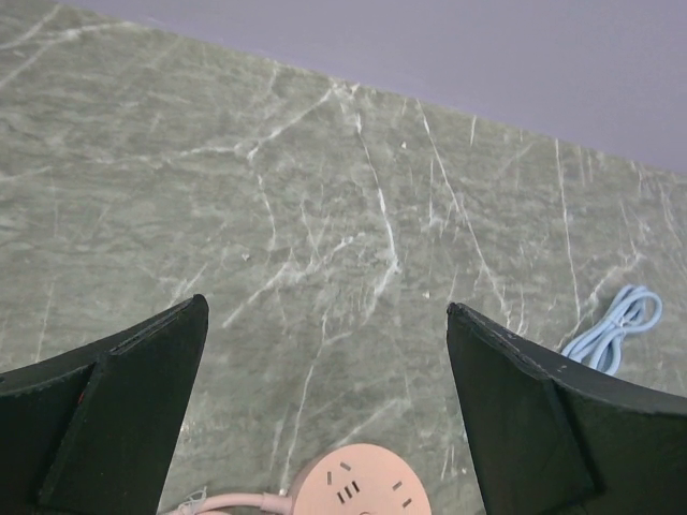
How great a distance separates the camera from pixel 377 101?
1.748 ft

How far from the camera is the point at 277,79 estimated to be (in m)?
0.489

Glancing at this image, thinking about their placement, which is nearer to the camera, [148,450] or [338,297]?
[148,450]

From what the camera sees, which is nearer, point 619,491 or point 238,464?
point 619,491

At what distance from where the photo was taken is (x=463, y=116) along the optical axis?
58.3cm

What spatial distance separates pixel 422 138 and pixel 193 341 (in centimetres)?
45.5

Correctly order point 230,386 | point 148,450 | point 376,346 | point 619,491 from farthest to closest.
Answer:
1. point 376,346
2. point 230,386
3. point 148,450
4. point 619,491

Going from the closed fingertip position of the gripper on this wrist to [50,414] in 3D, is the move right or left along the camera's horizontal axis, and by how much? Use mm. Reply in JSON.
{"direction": "left", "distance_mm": 44}

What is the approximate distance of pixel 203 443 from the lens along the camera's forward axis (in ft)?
0.954

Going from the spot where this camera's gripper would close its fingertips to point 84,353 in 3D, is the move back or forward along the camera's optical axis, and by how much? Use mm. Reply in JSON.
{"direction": "back", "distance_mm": 55}

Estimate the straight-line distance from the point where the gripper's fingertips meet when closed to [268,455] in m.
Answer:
0.201

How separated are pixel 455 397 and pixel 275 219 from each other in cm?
23.2

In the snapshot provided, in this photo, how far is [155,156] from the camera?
1.267 ft

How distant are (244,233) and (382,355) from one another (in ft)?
0.541

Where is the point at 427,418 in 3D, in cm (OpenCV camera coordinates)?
(7.3, 13.5, 35.6)

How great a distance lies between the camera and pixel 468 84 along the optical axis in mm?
554

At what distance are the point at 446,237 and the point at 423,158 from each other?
112mm

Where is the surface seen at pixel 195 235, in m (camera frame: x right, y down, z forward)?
(-0.126, -0.021, 0.362)

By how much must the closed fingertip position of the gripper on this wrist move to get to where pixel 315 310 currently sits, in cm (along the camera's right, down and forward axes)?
(-1.8, 2.6, 21.8)

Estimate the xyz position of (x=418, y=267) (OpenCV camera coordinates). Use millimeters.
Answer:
(78, 8, 429)

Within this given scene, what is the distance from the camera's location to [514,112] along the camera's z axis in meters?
0.600

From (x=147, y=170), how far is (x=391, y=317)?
0.258 metres

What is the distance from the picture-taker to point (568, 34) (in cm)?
49.8

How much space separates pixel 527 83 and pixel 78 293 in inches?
22.51

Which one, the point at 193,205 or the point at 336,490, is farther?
the point at 193,205

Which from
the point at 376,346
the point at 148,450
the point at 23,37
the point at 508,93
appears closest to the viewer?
the point at 148,450

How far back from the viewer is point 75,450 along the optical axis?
77 millimetres
